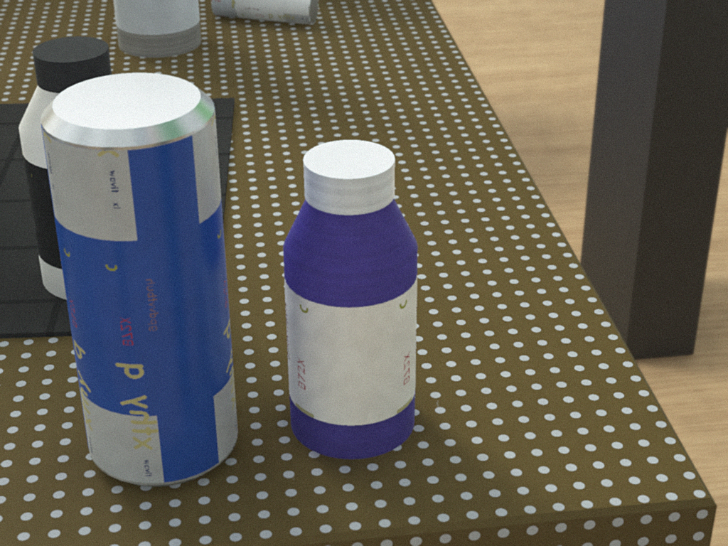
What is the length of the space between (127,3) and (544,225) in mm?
331

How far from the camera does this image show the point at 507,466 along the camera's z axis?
1.452 feet

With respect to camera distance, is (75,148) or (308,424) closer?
(75,148)

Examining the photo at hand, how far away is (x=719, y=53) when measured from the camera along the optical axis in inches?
64.89

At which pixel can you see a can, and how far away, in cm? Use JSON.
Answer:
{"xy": [144, 273], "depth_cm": 38.7}

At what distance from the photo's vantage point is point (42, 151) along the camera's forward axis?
503 millimetres

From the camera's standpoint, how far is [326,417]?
1.442ft

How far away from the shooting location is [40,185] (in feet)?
1.68

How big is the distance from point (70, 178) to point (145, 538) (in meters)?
0.12

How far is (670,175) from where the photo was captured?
1730 millimetres

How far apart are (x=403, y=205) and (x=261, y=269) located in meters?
0.09

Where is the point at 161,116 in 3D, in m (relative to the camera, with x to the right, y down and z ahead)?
(-0.061, -0.047, 0.375)

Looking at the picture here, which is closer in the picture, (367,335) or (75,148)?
(75,148)

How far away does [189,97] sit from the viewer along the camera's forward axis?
38.8 cm

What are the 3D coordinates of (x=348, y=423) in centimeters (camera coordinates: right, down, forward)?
(-0.6, 5.2, 43.9)

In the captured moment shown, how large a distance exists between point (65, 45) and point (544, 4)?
2.95 metres

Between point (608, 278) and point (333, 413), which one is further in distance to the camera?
point (608, 278)

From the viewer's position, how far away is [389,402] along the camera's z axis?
43.9 centimetres
